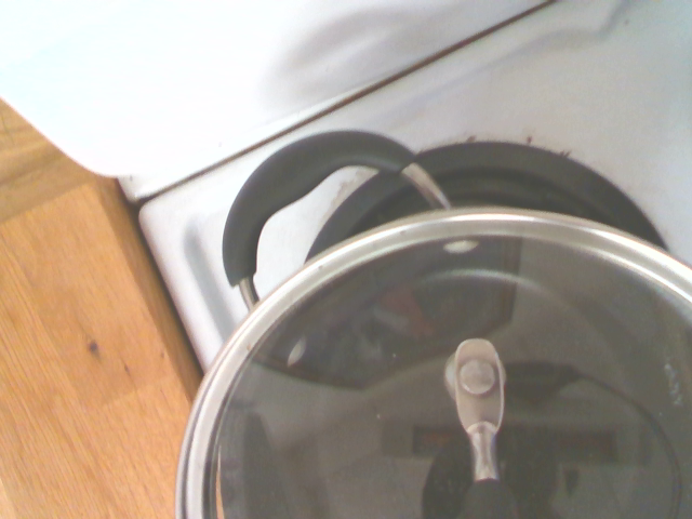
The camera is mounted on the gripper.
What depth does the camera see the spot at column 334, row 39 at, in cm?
28 centimeters
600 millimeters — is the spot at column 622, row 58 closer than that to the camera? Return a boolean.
true
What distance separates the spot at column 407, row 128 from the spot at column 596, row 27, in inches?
4 inches
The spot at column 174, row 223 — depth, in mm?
339 millimeters
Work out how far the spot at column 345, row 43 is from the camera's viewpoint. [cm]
28 centimeters
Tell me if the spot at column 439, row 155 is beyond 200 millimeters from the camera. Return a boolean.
true
